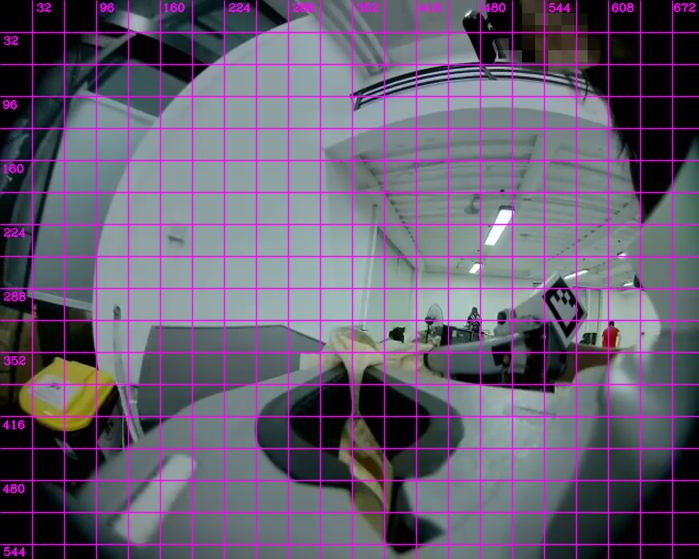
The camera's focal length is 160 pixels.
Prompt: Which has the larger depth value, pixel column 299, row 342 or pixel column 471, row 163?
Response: The farther one is pixel column 471, row 163.

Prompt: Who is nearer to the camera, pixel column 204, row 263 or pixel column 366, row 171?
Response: The nearer one is pixel column 204, row 263.

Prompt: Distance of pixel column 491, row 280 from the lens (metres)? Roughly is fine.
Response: Close to 4.3m.

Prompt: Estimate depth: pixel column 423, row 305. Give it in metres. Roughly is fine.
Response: About 5.2m.

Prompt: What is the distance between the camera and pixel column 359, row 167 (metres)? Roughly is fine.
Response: About 1.6m.

